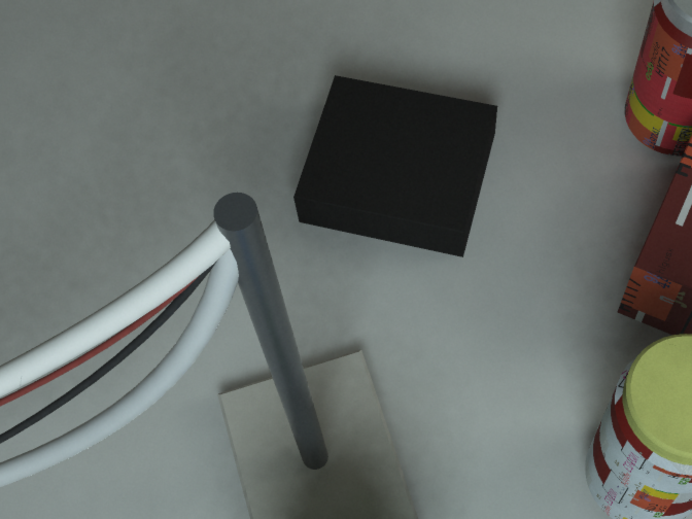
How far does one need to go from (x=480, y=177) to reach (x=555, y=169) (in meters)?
0.064

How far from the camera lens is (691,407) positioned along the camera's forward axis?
0.536 metres

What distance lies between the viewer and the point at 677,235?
2.175 ft

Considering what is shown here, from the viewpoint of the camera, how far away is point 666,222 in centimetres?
66.7

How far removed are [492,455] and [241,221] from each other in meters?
0.341

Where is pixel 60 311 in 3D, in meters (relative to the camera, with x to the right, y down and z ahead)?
(-0.193, 0.035, 0.746)

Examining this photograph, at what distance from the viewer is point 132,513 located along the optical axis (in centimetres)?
68.1

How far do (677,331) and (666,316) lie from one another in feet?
0.054

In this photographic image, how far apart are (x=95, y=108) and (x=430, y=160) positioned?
0.854 ft

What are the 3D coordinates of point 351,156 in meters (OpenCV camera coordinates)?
(0.004, -0.070, 0.742)

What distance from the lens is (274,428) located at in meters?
0.683

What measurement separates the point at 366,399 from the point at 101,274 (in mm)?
207

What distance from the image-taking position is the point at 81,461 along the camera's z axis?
69.8cm

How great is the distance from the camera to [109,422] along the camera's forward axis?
523 mm

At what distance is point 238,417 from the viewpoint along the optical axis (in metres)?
0.688

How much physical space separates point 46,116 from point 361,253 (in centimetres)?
26.3

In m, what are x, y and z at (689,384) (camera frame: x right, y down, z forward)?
(0.168, 0.061, 0.541)

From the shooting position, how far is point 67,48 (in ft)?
2.774
